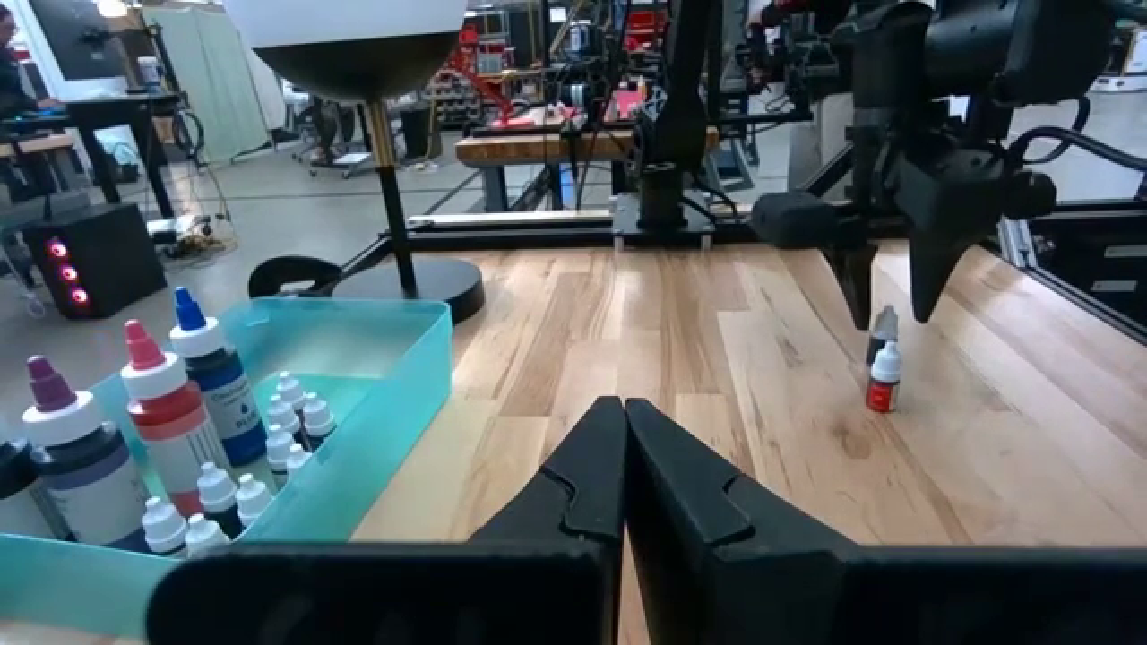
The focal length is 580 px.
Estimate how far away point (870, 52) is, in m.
0.361
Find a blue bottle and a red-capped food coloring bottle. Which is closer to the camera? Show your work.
Blue bottle: at (212, 361), depth ≈ 35.9 cm
Red-capped food coloring bottle: at (165, 405), depth ≈ 31.5 cm
Compare the depths: 31.5 < 35.9
Closer to the camera: red-capped food coloring bottle
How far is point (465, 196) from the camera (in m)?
3.530
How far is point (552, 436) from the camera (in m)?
0.393
